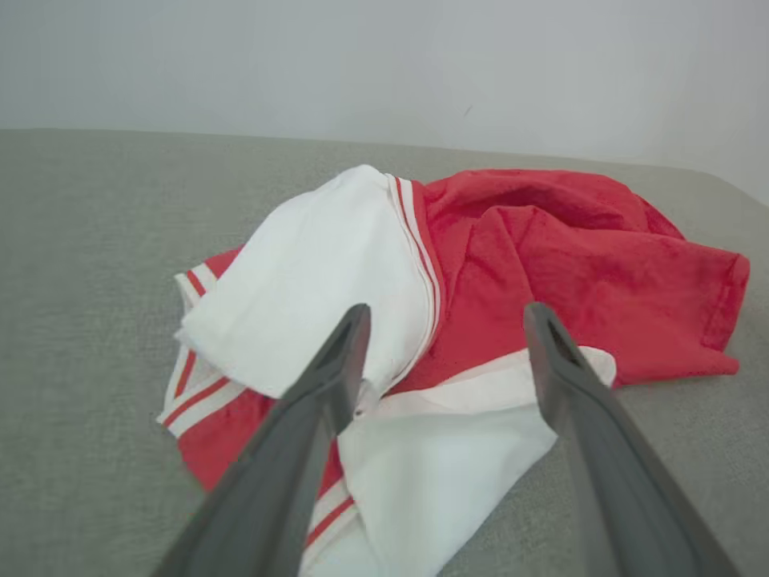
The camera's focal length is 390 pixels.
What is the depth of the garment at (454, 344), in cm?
19.3
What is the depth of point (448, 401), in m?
0.171
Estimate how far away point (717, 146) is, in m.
0.855
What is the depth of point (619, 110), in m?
0.698
